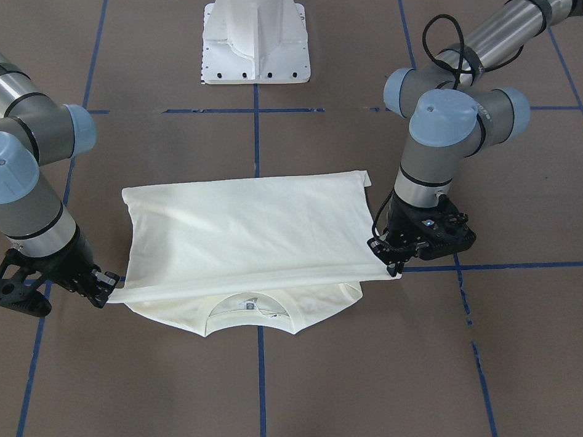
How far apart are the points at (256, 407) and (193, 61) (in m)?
0.807
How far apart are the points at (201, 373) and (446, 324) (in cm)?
46.6
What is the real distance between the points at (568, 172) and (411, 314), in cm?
52.1
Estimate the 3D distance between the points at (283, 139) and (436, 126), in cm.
49.1
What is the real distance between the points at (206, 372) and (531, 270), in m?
0.671
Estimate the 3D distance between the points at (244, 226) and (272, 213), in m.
0.063
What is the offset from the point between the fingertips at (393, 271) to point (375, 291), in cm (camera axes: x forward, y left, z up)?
7.0, 1.8, -4.7
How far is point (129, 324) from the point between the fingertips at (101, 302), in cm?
9.3
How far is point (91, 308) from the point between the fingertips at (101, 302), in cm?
10.0
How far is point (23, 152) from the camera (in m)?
0.468
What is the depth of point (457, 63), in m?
0.669
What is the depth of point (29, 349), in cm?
75.6
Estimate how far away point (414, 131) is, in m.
0.549
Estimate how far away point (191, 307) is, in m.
0.797
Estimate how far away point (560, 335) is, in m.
0.812
